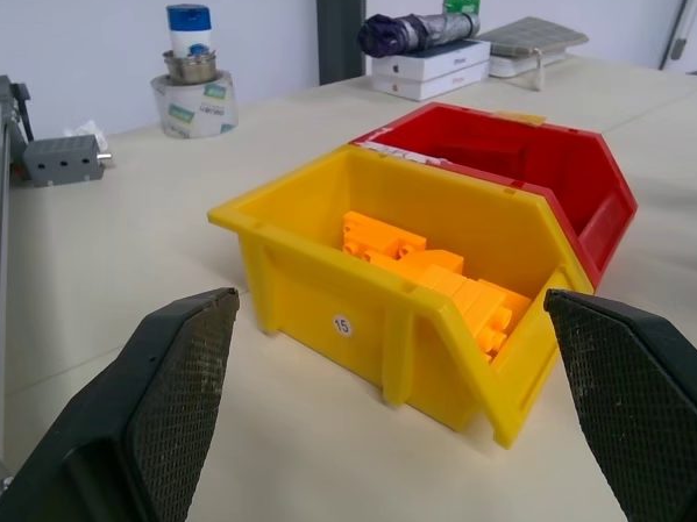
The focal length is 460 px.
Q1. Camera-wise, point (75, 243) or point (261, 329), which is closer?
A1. point (261, 329)

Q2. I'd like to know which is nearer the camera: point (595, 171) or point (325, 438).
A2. point (325, 438)

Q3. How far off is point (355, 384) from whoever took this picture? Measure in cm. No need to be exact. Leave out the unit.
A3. 23

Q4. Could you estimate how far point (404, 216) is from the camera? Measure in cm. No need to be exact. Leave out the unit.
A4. 29

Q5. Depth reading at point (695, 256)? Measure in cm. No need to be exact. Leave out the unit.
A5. 31

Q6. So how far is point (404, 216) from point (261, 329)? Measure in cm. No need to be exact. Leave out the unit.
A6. 11

